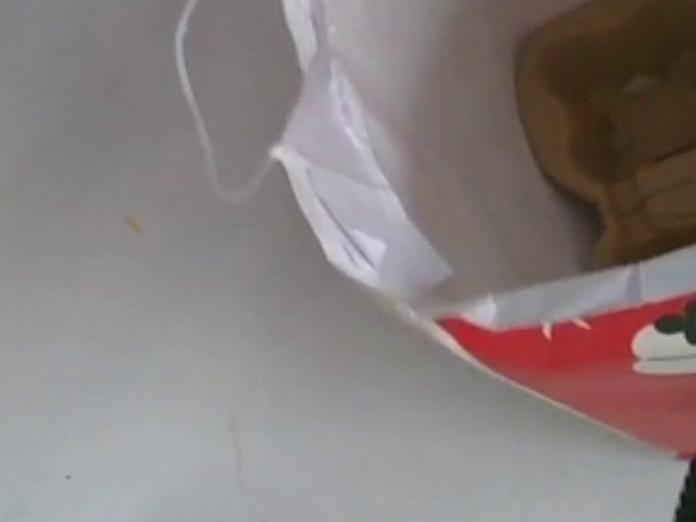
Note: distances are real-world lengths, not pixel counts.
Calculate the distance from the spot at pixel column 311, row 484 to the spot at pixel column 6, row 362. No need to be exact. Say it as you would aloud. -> One hundred fifty millimetres.
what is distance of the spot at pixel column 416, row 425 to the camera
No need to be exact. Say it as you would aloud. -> Four hundred fifty-two millimetres.
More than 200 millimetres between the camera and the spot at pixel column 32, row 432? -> Yes.
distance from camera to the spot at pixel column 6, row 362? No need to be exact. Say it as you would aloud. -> Four hundred forty millimetres.
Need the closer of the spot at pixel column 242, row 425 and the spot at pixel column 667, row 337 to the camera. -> The spot at pixel column 667, row 337.
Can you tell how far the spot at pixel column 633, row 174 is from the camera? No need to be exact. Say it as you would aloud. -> Four hundred thirty-three millimetres.
